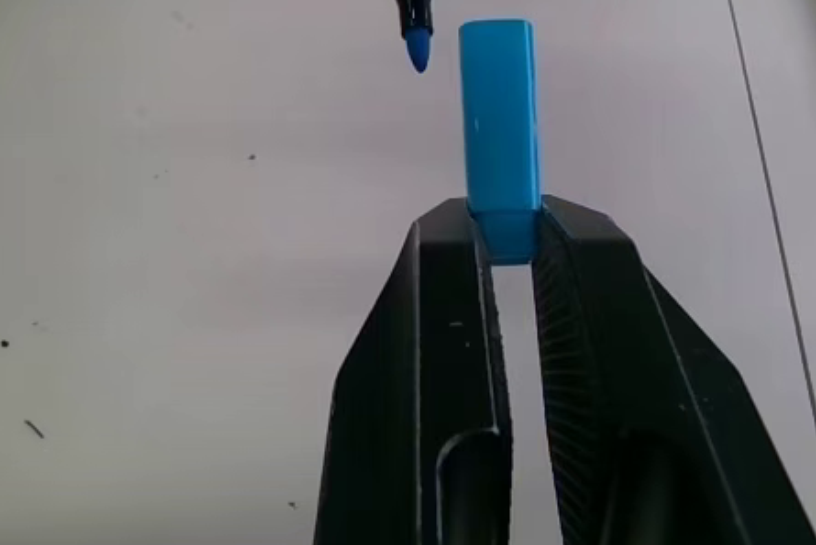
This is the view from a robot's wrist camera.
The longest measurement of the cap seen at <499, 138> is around 3cm.
